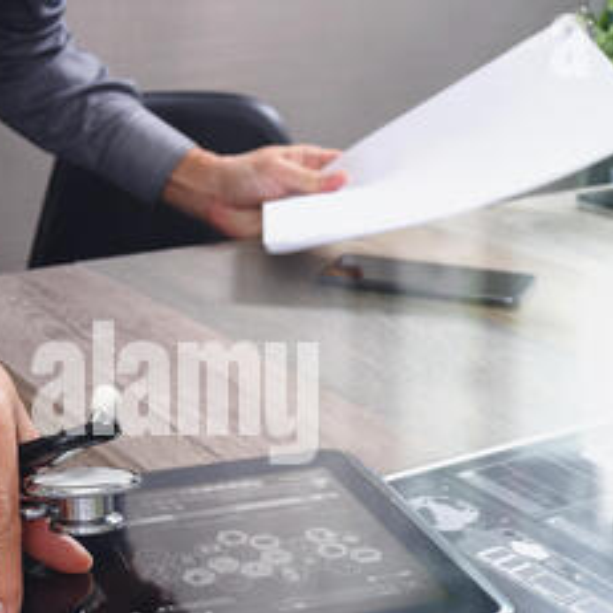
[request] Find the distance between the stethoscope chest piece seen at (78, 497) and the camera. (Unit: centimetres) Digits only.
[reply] 64.7
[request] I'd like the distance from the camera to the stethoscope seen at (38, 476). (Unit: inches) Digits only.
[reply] 25.9
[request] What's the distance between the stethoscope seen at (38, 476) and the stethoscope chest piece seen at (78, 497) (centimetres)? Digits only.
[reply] 2.1
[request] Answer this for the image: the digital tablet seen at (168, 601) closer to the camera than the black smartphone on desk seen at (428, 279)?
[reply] yes
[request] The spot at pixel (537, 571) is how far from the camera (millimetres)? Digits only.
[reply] 687
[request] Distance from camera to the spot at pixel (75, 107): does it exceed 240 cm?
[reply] no
